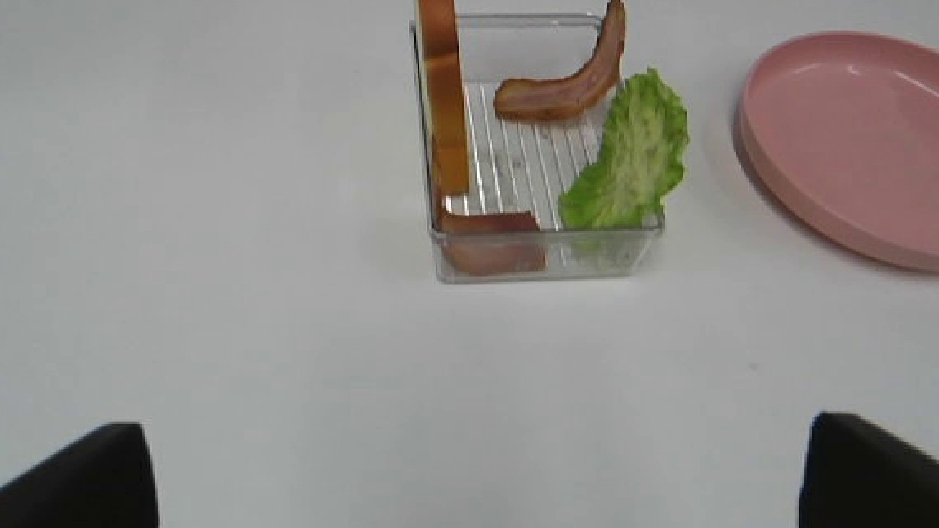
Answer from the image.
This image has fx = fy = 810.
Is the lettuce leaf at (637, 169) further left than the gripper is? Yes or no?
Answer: No
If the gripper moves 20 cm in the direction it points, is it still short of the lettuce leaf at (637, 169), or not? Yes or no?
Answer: Yes
